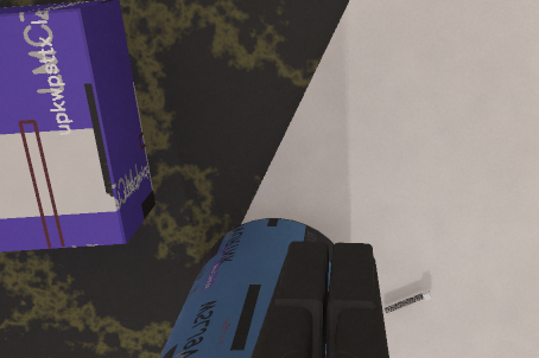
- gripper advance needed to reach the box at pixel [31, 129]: 11.6 centimetres
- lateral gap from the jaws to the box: 10.9 centimetres left
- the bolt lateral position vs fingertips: 2.8 centimetres right
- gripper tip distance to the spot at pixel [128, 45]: 18.1 centimetres
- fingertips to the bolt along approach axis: 15.4 centimetres
